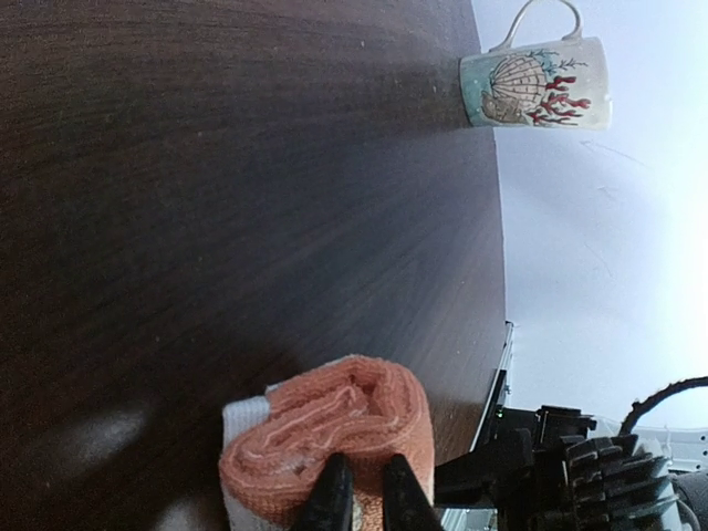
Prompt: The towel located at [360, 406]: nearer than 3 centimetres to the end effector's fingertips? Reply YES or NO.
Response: YES.

